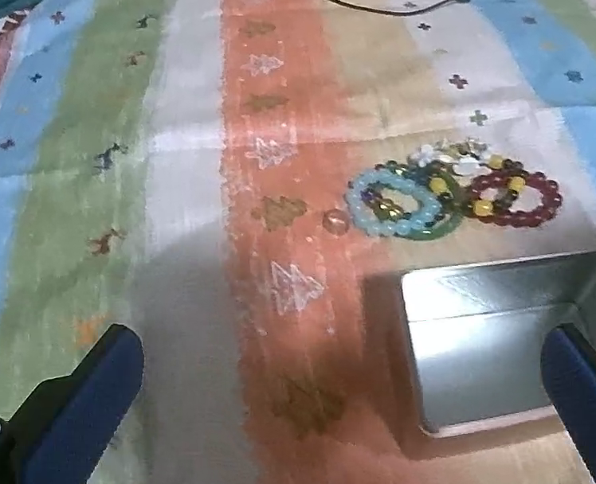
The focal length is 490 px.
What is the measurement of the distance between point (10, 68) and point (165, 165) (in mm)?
315

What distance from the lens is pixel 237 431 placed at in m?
0.265

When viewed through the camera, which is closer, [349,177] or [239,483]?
[239,483]

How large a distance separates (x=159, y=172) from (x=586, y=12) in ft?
1.953

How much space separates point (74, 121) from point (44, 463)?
0.435 metres

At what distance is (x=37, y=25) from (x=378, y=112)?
0.463 m

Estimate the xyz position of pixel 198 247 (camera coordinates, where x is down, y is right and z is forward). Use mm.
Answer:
(4, -71, 345)

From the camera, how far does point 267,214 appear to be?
0.362 metres

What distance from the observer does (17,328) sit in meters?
0.312

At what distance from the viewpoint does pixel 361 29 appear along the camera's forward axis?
50.6cm

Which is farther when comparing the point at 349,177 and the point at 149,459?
the point at 349,177

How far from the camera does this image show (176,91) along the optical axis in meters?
0.450

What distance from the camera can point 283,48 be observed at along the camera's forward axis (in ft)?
1.600

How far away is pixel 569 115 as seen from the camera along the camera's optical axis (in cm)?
40.1

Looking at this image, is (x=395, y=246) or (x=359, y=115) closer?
(x=395, y=246)

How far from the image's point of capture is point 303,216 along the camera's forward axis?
36.0 cm

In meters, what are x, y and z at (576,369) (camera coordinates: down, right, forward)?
(0.029, 0.058, 0.090)
